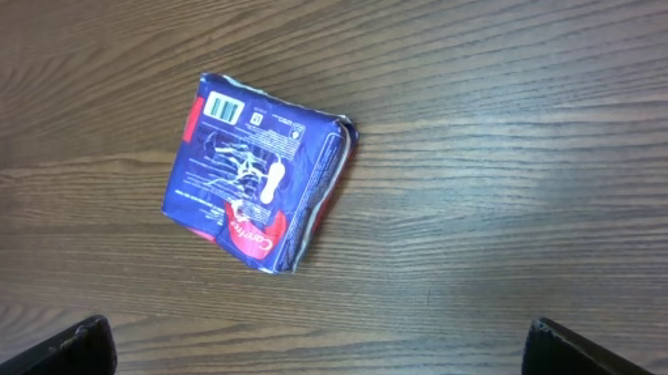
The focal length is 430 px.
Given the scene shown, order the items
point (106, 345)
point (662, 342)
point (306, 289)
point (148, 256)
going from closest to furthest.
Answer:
point (106, 345), point (662, 342), point (306, 289), point (148, 256)

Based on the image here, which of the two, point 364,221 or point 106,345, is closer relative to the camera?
point 106,345

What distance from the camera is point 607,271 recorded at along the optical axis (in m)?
0.283

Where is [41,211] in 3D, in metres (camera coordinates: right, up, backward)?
(-0.335, -0.027, -0.468)

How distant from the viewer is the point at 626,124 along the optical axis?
28.3 cm

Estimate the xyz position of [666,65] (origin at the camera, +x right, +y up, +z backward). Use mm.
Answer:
(212, 78, -277)

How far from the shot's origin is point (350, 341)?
1.113ft

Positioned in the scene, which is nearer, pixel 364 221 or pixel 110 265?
pixel 364 221

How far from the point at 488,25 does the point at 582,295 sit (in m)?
0.200

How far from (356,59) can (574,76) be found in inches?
6.23

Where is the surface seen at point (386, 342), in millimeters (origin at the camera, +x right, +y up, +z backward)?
(40, -120, -329)

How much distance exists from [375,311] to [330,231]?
0.237 ft

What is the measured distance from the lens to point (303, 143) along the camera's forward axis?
0.303m

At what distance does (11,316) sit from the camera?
1.573ft

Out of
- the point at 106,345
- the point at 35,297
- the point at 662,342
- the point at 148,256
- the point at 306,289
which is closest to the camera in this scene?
the point at 106,345

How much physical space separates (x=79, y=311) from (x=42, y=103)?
24.2 cm

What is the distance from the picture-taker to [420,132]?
1.075ft

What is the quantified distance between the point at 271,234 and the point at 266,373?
0.457ft

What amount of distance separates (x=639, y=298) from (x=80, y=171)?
510 millimetres

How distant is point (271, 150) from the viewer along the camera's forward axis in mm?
309

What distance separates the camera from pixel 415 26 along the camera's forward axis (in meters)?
0.332

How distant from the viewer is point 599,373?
2.83 inches

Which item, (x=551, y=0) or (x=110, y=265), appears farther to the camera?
(x=110, y=265)
